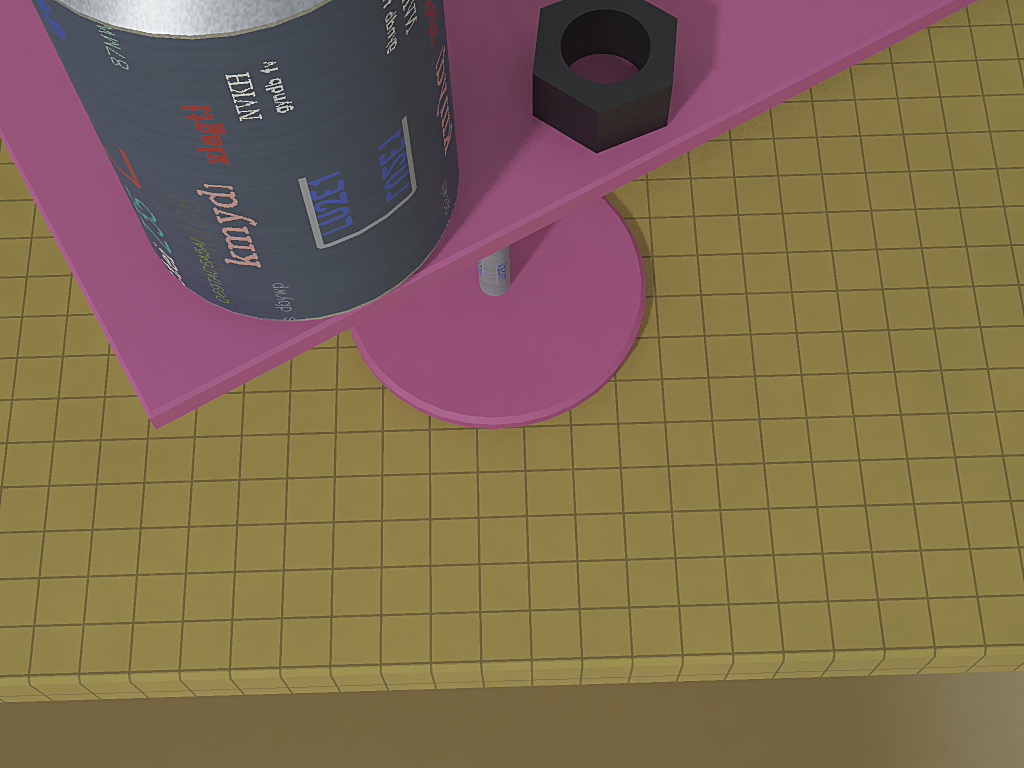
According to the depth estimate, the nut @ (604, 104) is 0.332 m from the camera.
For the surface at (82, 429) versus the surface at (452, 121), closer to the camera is the surface at (452, 121).
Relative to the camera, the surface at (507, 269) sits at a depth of 0.538 m.
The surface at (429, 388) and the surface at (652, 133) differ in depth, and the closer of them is the surface at (652, 133).
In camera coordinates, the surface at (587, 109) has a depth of 0.333 m.
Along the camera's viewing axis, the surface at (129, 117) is 0.261 m out.
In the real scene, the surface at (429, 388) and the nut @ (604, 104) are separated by 0.219 m, point to point.
